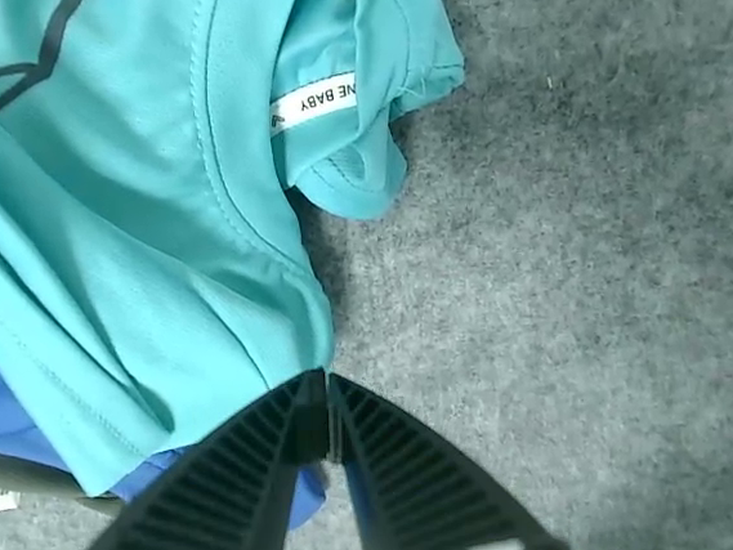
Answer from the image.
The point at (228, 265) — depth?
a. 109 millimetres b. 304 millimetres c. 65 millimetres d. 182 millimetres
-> d
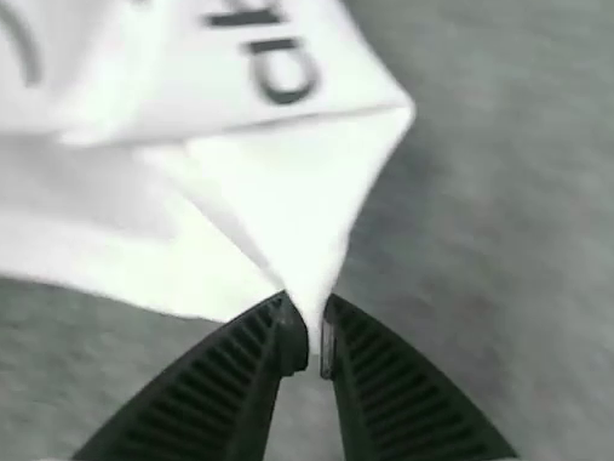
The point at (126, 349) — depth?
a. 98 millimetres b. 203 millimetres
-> b
